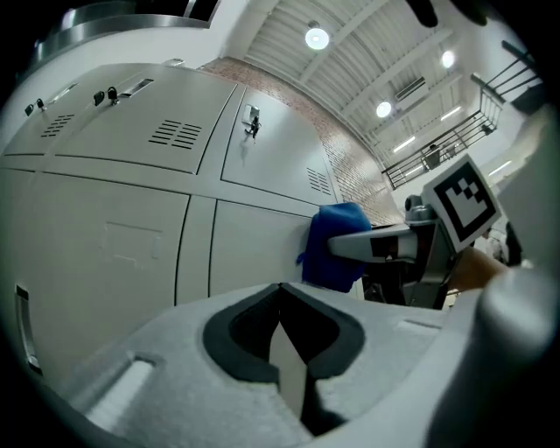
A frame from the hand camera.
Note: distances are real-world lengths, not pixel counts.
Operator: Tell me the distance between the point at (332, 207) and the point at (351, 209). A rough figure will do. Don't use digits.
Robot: three centimetres
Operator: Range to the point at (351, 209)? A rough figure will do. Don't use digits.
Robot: eighteen centimetres
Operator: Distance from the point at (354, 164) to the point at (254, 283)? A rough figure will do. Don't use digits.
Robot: two hundred fifty-eight centimetres
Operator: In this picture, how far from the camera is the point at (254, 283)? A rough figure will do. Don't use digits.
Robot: fourteen centimetres
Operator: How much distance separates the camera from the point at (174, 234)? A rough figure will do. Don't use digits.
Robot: eleven centimetres
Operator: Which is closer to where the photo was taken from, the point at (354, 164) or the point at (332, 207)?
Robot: the point at (332, 207)
